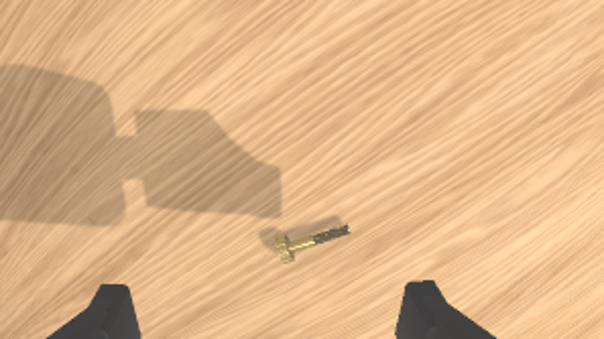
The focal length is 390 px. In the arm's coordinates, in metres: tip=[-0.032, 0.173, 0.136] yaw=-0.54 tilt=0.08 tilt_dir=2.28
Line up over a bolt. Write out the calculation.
Bolt: at (306, 242)
Spot straight below the gripper: (278, 221)
Gap right in the image ~ 0.013 m
Gap up in the image ~ -0.005 m
Image right, in the arm's axes = (cos(yaw), sin(yaw)) = (cos(-0.54), sin(-0.54)) = (0.858, -0.514)
Image up, in the arm's axes = (-sin(yaw), cos(yaw)) = (0.514, 0.858)
Move = gap right * image right + gap up * image up = 0.013 * (0.858, -0.514) + (-0.005) * (0.514, 0.858) = (0.009, -0.011) m
Goal = tip + move = (-0.032, 0.173) + (0.009, -0.011) = (-0.023, 0.162) m
Length of the move = sqrt(0.009**2 + (-0.011)**2) = 0.014 m
Lined up before the move (within 0.02 m)? 0.014 < 0.02, so yes
